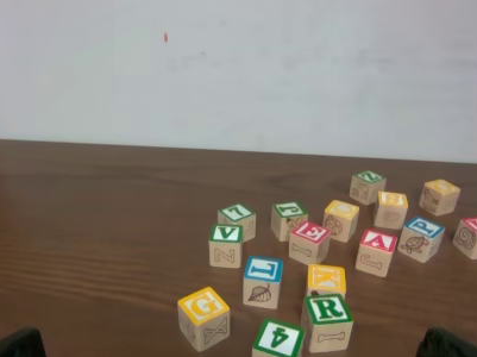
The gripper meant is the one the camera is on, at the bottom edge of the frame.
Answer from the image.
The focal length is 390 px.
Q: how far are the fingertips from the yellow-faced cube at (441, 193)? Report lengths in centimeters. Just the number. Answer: 42.4
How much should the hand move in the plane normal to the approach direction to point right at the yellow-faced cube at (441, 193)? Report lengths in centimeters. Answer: 24.3 right / 10.0 down
